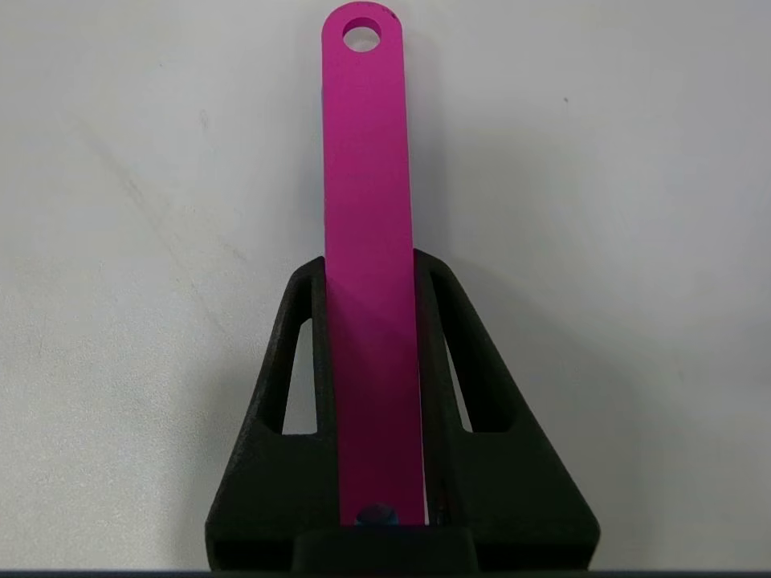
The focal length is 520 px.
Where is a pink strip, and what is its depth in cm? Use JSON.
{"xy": [368, 200], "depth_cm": 11.8}
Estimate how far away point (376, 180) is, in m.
0.119
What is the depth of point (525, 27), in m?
0.142
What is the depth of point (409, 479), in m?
0.111
